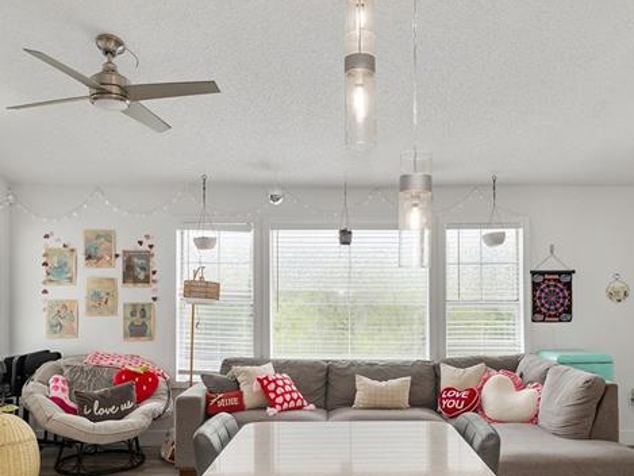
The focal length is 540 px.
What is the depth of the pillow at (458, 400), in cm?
398.0
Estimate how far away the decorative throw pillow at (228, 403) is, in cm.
410.0
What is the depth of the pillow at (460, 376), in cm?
423.0
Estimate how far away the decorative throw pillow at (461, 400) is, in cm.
398.0
